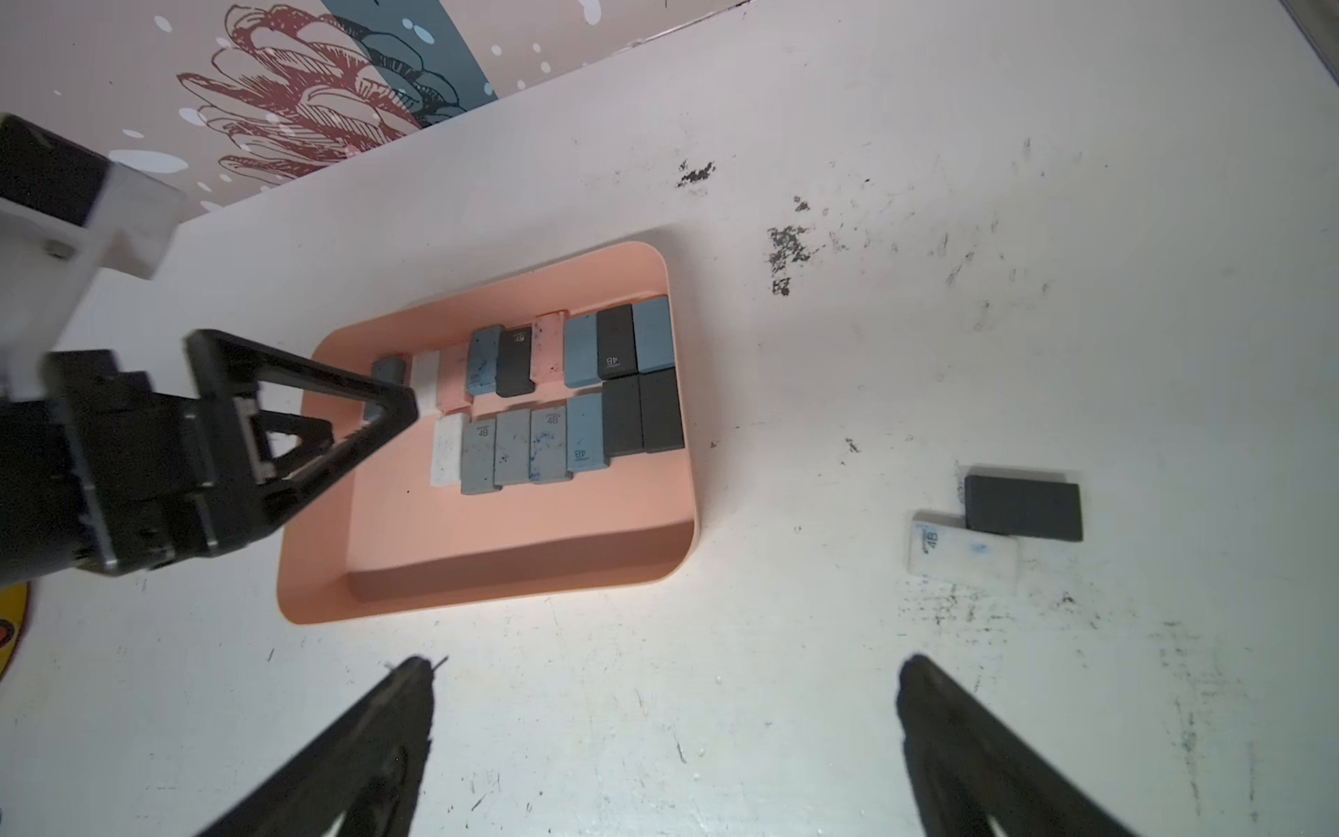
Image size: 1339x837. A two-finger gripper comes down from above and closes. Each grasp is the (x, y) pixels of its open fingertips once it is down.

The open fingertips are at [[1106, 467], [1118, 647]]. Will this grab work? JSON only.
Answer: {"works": false, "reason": "misses"}

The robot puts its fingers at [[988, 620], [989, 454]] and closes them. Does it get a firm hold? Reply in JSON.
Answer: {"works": true}

